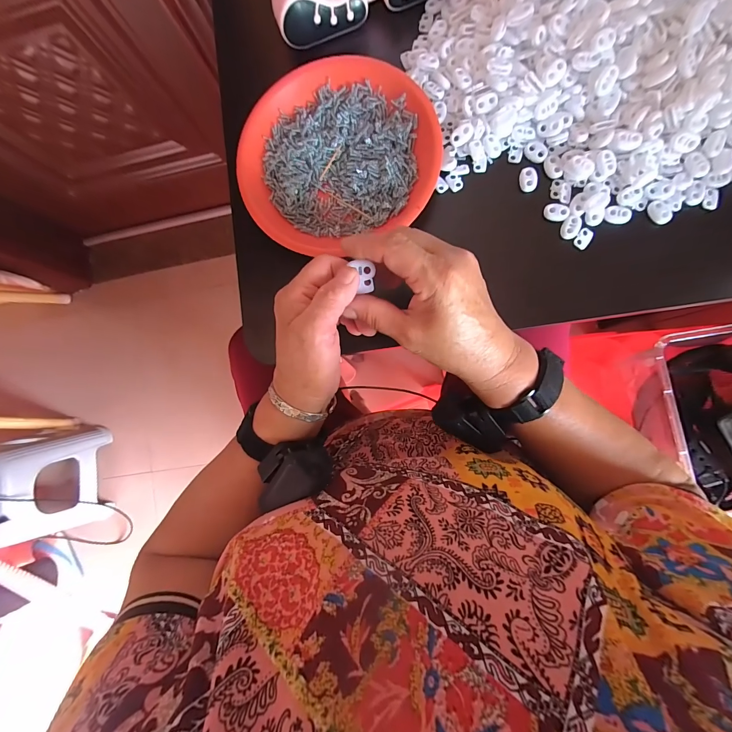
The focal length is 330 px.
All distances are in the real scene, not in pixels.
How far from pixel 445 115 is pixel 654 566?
0.398 meters

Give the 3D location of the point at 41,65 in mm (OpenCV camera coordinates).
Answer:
(-631, -584, 644)

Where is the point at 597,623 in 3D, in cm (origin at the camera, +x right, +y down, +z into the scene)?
(10.3, 11.5, 14.7)

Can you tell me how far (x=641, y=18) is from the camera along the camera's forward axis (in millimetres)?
275

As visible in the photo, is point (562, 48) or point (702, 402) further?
point (702, 402)

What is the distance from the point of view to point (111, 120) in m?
0.781

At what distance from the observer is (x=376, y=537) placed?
8.10 inches

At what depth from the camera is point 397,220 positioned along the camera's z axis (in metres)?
0.314

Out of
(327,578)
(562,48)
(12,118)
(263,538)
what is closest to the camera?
(327,578)

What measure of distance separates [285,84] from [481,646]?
1.534ft

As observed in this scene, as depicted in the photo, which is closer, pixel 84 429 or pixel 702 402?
pixel 702 402

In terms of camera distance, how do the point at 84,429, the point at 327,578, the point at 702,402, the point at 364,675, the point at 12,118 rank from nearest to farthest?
the point at 364,675, the point at 327,578, the point at 702,402, the point at 12,118, the point at 84,429

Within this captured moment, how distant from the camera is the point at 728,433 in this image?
494mm

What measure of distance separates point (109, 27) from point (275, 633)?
0.946m

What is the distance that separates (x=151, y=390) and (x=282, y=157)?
4.338ft

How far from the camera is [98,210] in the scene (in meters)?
1.073

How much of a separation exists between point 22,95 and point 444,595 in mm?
1138

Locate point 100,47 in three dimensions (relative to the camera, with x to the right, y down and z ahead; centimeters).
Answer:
(-49.8, -59.7, 62.1)

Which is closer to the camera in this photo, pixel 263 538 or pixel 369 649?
pixel 369 649

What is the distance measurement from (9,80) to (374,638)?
1105mm

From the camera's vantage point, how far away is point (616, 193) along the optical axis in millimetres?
309

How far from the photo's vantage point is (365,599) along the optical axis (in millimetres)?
179

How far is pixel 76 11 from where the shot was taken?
55.9cm
